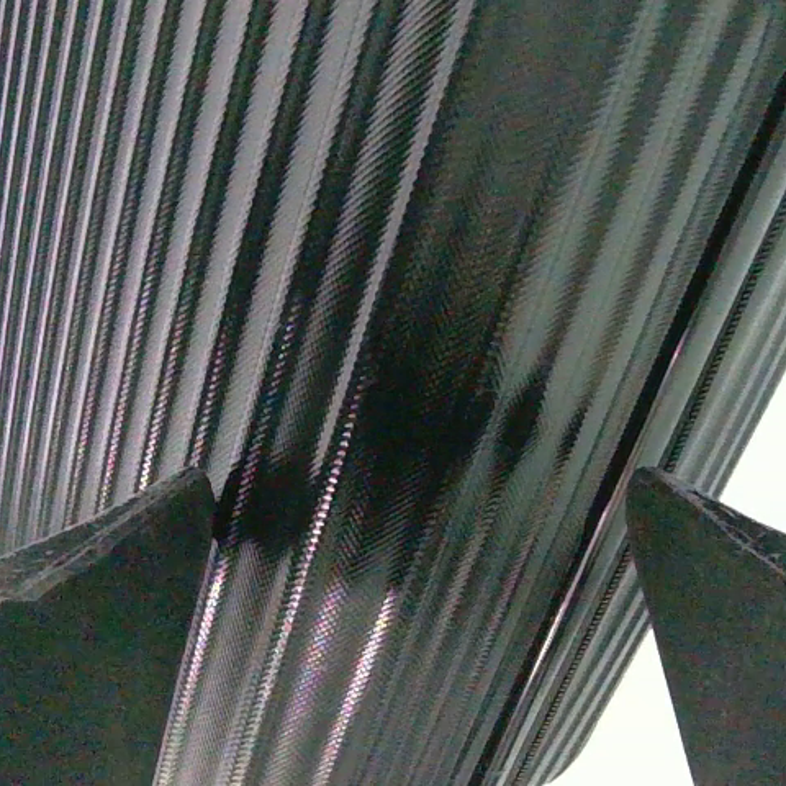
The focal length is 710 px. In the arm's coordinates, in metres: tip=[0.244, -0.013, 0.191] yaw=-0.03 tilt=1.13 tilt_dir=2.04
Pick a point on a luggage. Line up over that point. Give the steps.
Luggage: pixel (375, 295)
Spot straight below the gripper: (418, 478)
Error right in the picture ~ 0.018 m, after correcting for the viewing angle (in raw pixels, the point is left of the landing spot)
Error up in the picture ~ 0.034 m
Picture right, in the arm's axes = (cos(yaw), sin(yaw)) = (cos(-0.03), sin(-0.03)) = (1.000, -0.030)
Picture up, in the arm's axes = (-sin(yaw), cos(yaw)) = (0.030, 1.000)
Move = error right * picture right + error up * picture up = 0.018 * (1.000, -0.030) + 0.034 * (0.030, 1.000) = (0.019, 0.033) m
Goal = tip + move = (0.244, -0.013) + (0.019, 0.033) = (0.263, 0.020) m
Length of the move = sqrt(0.019**2 + 0.033**2) = 0.038 m
Lined up before moving (within 0.02 m)? 0.038 >= 0.02, so no
